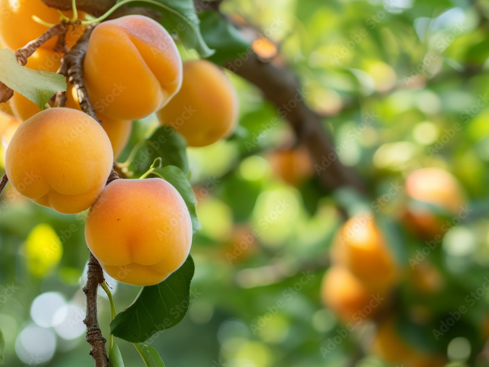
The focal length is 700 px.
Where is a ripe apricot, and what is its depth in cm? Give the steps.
Position in the image: (139, 230)
Edge pixels: (120, 179), (158, 283)
Size in pixels = sqrt((158 - 120)^2 + (283 - 179)^2) = 111 px
Physical size ≈ 4.8 cm
Depth = focal length * physical size / size in pixels = 700 * 4.8 / 111 = 30.3 cm
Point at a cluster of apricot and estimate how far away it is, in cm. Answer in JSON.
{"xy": [88, 147], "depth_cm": 30.1}
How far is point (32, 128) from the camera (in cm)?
29.9
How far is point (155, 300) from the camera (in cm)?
34.3
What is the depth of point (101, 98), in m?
0.344
